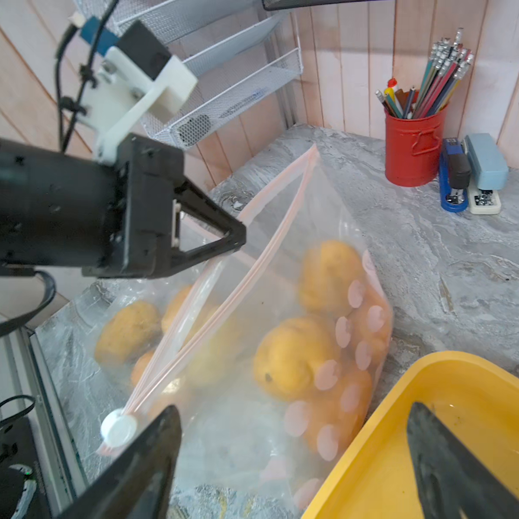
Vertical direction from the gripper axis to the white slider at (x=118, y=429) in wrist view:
down
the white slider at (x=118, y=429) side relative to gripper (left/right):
left
